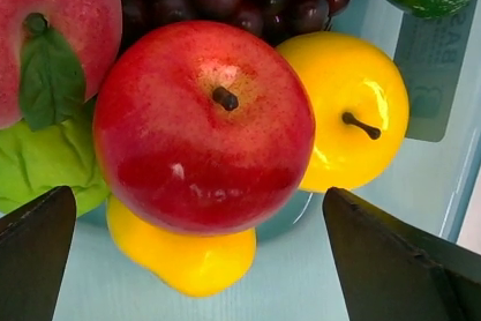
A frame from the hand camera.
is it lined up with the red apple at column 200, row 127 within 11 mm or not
nope
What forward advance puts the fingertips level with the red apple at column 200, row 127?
about 0.012 m
